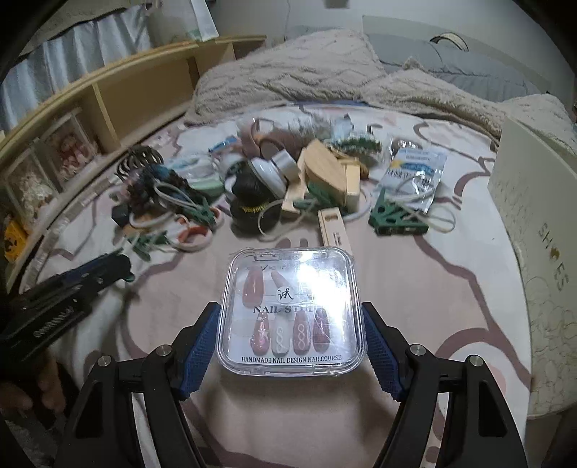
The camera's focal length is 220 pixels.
more distant of the surface at (408, 88) / the surface at (387, 198)	The surface at (408, 88).
the surface at (409, 377) distance from viewpoint	60 mm.
the surface at (223, 431) depth estimate	96 mm.
foreground pick, the surface at (264, 61) vs the surface at (390, 427)	The surface at (390, 427).
depth reading for the surface at (224, 210)	236 mm.
